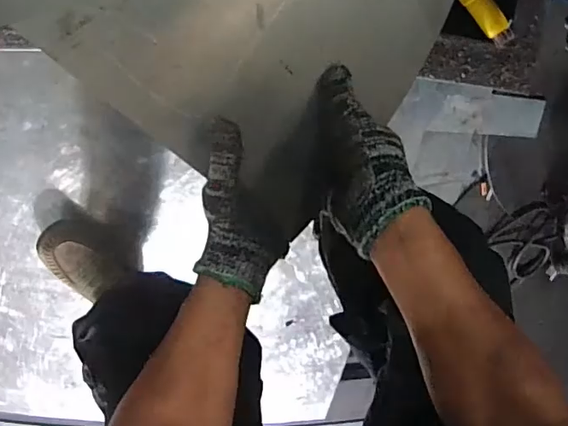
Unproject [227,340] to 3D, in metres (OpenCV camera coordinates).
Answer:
(-0.048, 0.111, 0.445)

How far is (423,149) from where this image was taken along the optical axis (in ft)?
3.056

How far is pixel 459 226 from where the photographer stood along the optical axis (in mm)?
489

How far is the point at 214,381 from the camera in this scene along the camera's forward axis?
1.380 ft

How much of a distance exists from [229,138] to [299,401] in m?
0.896

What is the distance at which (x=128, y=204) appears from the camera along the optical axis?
32.98 inches

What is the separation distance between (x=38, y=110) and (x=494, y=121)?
824 millimetres

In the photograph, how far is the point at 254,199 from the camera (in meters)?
0.471

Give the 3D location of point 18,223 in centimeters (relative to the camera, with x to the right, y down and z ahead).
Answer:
(-44.3, 2.3, 79.9)

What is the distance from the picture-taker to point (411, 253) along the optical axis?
0.396 m

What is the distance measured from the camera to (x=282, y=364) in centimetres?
112.6

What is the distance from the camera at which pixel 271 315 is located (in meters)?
1.056

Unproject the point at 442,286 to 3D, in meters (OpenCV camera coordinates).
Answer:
(0.121, 0.056, 0.383)

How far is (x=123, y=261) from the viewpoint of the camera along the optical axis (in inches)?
34.63
